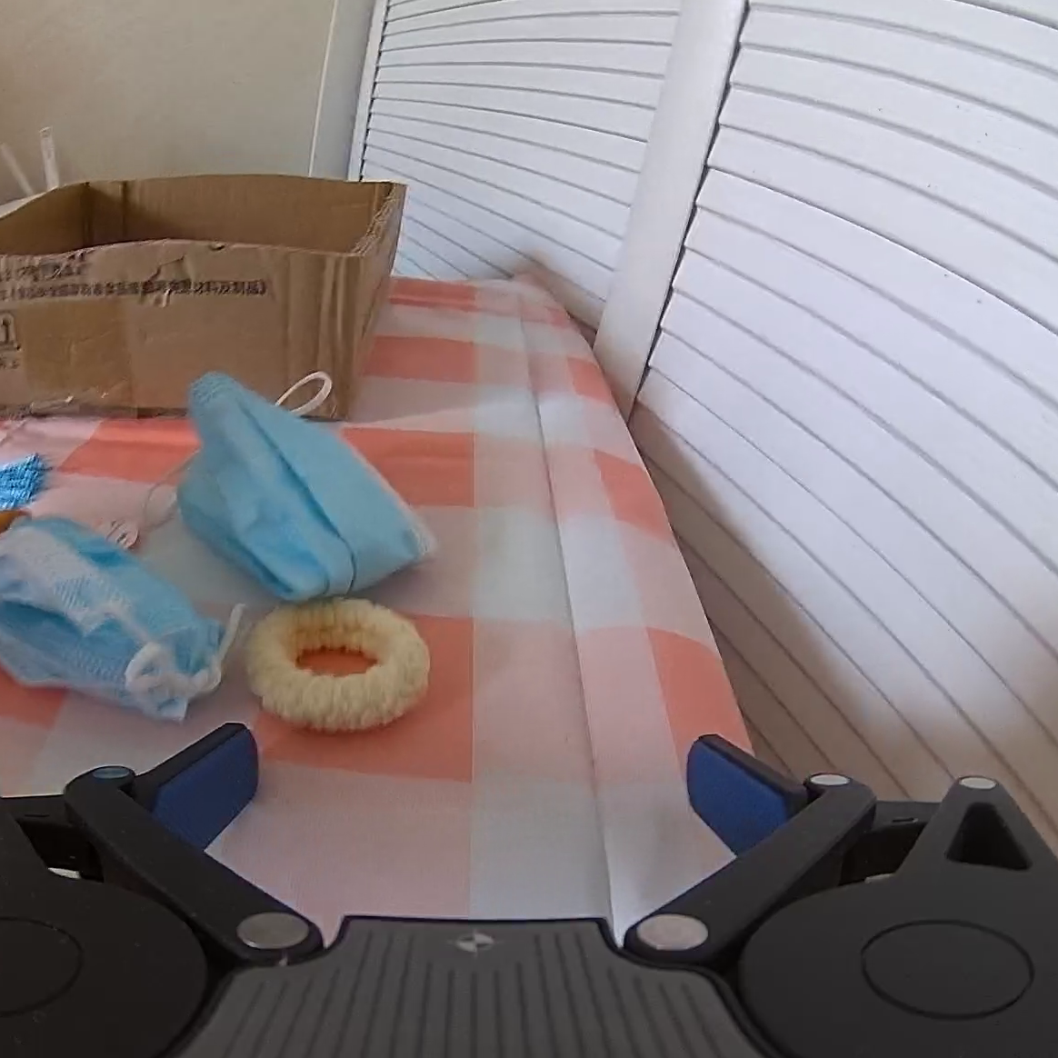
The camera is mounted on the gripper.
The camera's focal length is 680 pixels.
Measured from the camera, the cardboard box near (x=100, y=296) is 23 centimeters away.
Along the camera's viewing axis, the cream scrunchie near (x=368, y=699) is 16 centimeters out.
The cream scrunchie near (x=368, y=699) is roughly 5 centimeters across.
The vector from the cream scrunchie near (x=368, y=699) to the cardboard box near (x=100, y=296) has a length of 20 centimeters.
